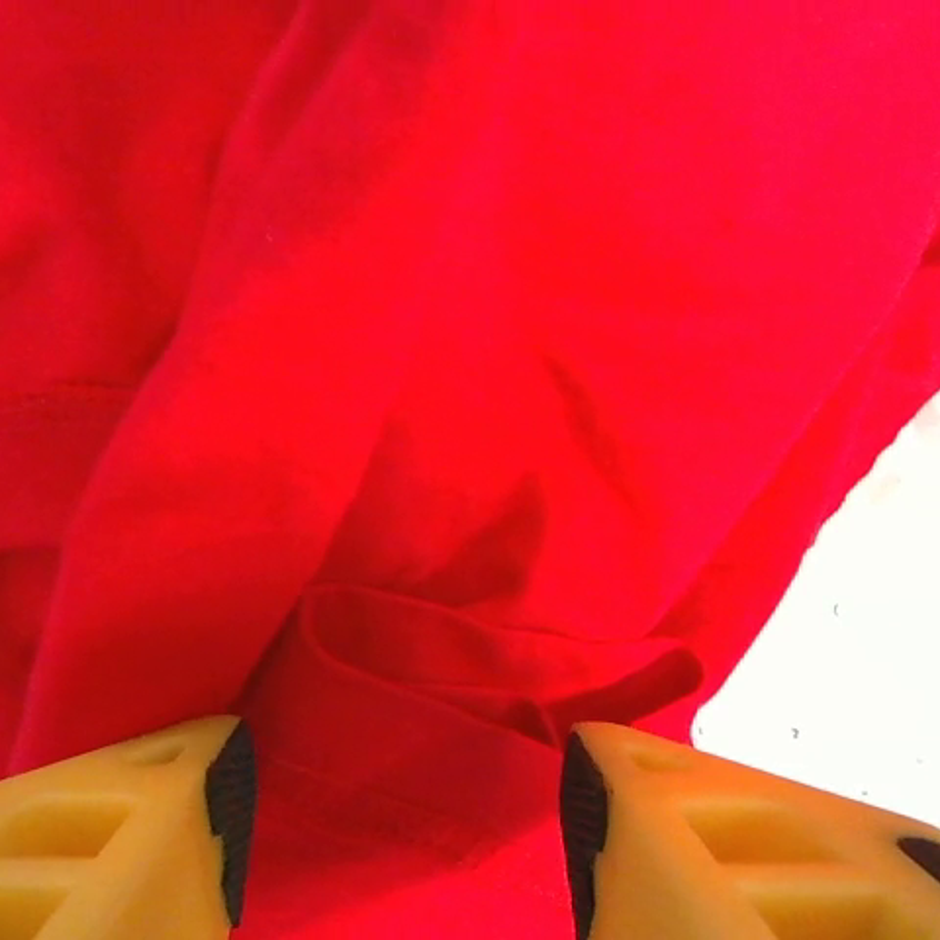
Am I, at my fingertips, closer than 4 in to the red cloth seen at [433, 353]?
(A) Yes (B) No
(A) Yes
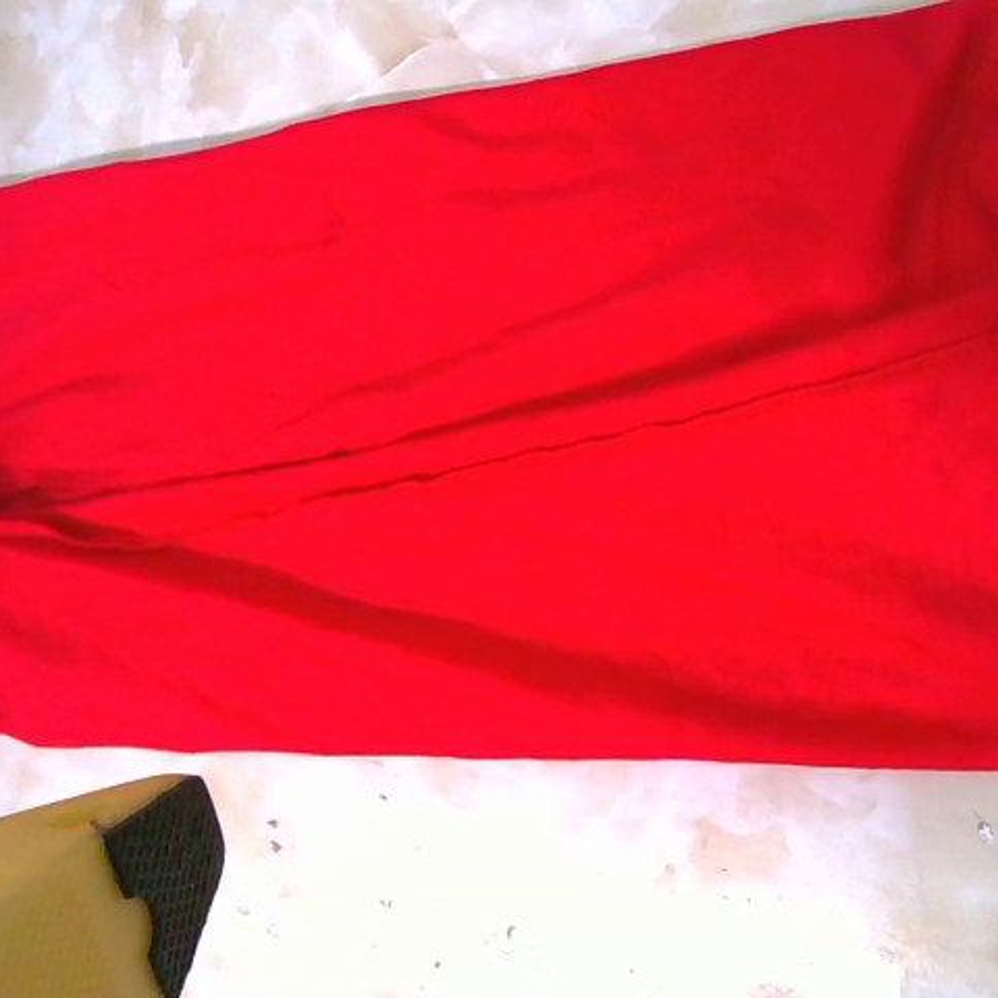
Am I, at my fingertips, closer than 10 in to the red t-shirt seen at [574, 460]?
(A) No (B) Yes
(B) Yes
